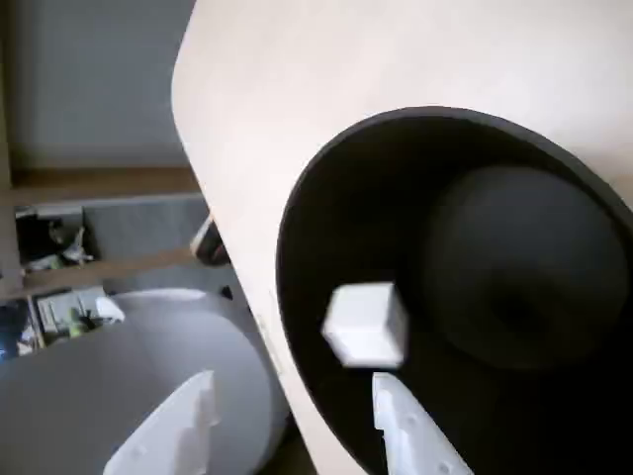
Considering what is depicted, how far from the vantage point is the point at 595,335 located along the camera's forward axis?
0.151 metres

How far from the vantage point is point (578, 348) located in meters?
0.157

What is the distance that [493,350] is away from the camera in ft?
0.596

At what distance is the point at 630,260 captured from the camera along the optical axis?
0.139m

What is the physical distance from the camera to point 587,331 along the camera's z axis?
15.3cm

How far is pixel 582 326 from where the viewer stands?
154mm

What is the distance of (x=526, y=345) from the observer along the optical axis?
0.561 feet

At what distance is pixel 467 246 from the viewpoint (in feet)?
0.600
